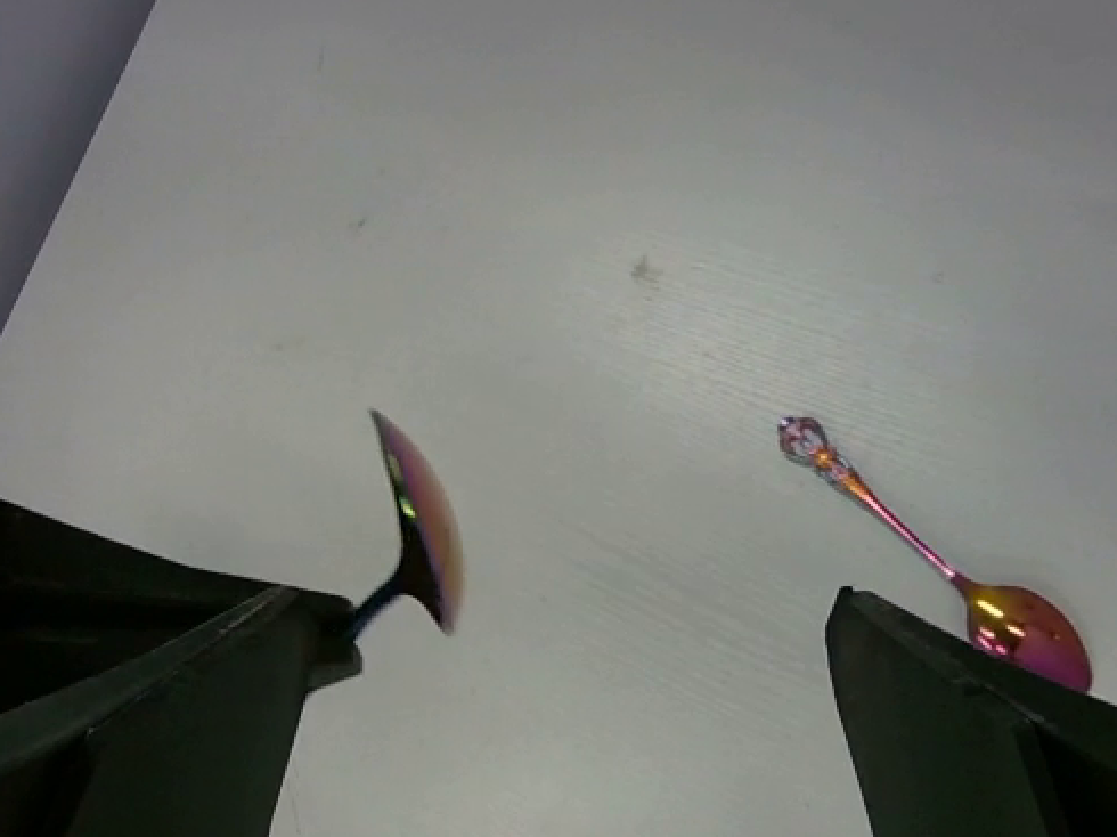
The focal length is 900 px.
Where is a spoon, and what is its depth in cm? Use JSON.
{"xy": [1015, 623], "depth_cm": 34.8}
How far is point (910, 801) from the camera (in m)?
0.111
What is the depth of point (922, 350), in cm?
39.5
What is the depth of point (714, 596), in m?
0.413
